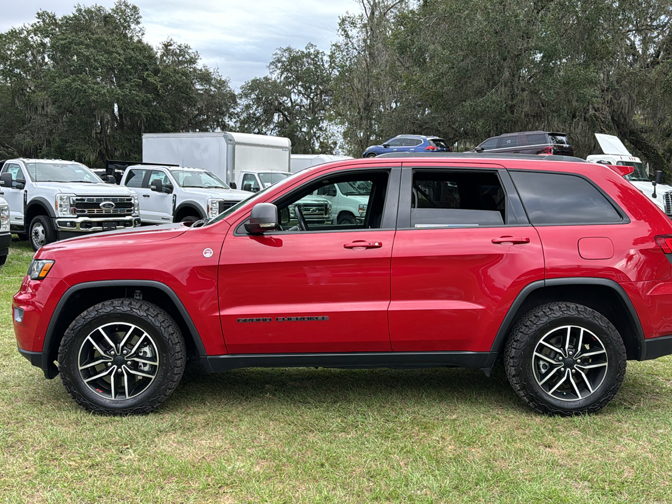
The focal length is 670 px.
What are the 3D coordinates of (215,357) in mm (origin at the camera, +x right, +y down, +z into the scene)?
(-775, 678, 4331)

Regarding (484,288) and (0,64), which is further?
(0,64)

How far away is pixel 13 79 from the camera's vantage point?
45957 millimetres

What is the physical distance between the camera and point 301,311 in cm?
422

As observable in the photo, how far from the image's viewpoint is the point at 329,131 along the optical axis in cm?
5235

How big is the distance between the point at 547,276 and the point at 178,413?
101 inches

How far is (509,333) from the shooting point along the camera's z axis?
4345 millimetres

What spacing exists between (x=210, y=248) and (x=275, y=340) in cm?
71

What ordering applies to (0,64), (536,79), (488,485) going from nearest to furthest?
(488,485) < (536,79) < (0,64)

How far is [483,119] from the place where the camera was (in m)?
27.4

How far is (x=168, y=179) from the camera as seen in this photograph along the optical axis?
620 inches

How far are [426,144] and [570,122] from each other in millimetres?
10429

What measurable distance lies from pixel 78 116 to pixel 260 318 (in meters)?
41.2

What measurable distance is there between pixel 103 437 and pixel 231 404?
916 millimetres

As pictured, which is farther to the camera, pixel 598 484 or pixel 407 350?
pixel 407 350

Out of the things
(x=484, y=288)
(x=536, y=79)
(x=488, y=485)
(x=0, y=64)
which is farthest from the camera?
(x=0, y=64)

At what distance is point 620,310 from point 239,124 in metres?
48.9

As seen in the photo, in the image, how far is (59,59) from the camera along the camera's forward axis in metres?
42.4

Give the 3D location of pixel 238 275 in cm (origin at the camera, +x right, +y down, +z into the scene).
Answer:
(-62, 15, 424)

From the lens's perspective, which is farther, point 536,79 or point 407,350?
point 536,79

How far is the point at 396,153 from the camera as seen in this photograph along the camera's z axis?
456cm

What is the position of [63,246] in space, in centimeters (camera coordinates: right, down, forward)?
(-180, -4, 446)

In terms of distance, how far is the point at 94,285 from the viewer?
14.1ft
